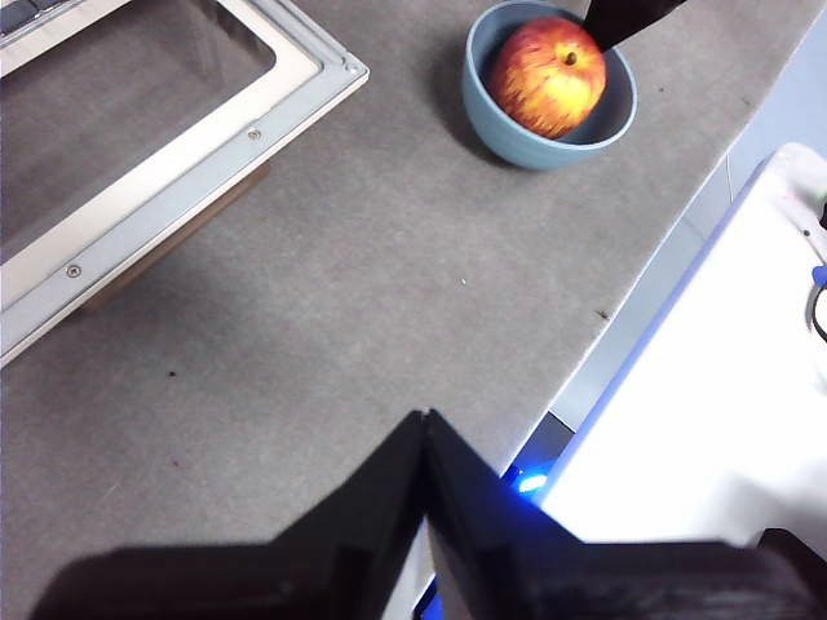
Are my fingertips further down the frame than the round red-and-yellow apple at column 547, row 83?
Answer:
Yes.
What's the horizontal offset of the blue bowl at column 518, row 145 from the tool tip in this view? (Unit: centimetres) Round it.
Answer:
6 cm right.
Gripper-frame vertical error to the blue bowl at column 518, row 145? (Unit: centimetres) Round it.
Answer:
4 cm up.
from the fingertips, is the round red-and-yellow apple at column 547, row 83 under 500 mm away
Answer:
Yes.
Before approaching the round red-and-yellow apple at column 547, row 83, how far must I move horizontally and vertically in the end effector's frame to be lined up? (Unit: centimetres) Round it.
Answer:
8 cm right and 8 cm up.
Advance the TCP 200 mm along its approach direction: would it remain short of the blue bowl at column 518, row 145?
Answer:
Yes.
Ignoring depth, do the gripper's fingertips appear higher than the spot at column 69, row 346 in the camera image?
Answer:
No.
